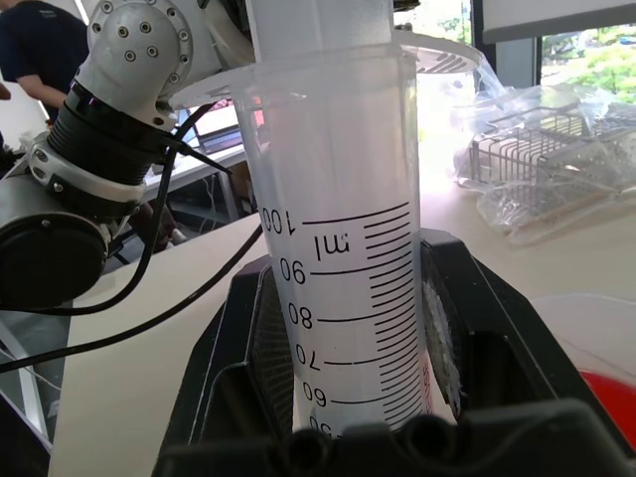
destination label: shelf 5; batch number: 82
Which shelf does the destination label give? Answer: The destination label gives shelf 5.
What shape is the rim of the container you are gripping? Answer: Round
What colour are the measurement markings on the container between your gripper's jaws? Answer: Black
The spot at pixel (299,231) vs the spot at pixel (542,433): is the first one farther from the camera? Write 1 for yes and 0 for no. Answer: 1
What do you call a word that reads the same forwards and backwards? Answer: A word that reads the same in both directions is called a palindrome.
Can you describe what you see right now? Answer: A black gripper holds a translucent plastic measuring container upside down near a table, with a robot arm, cables and a plastic-wrapped wire rack around it.
